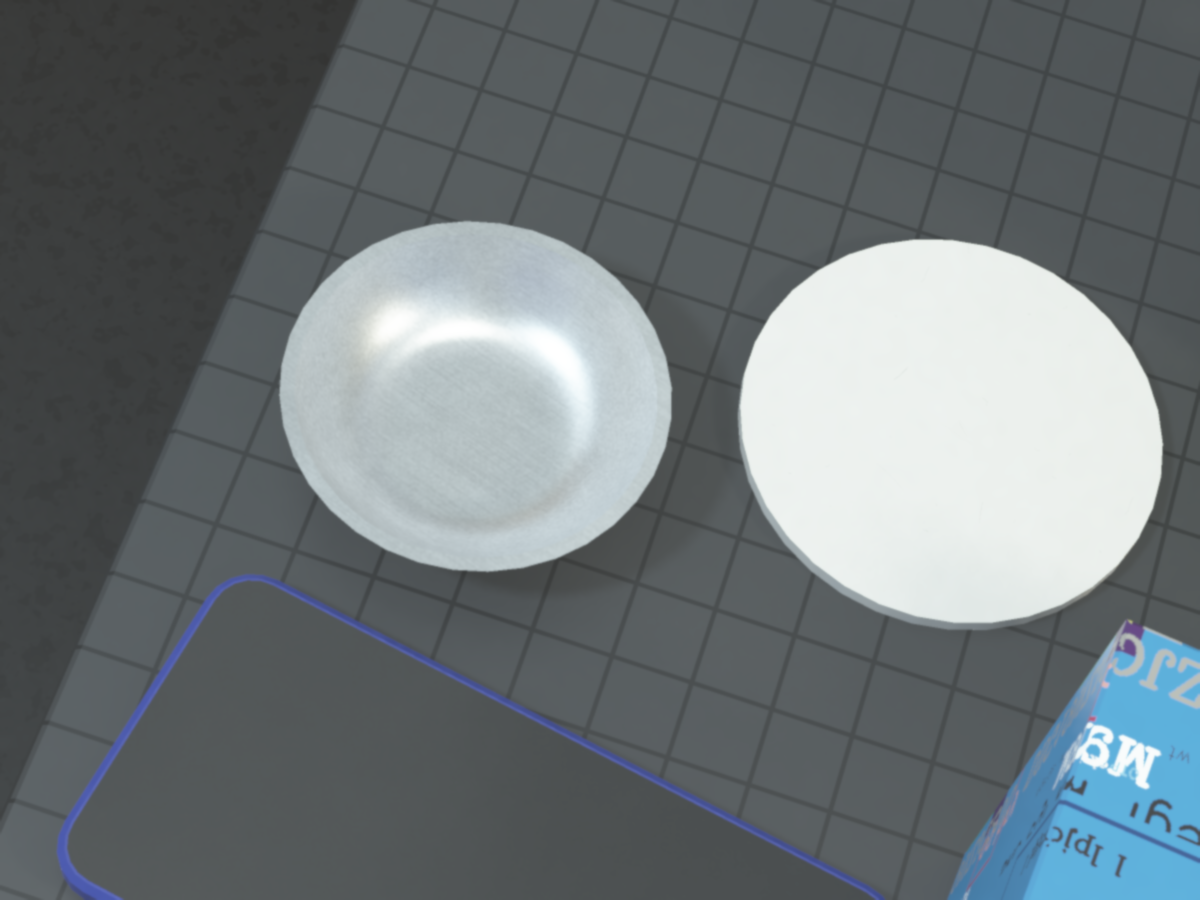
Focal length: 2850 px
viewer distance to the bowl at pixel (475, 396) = 61 centimetres
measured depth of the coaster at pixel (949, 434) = 61 centimetres
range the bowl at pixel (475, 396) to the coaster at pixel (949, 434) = 10 centimetres
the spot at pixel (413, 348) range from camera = 61 centimetres
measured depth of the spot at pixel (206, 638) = 57 centimetres
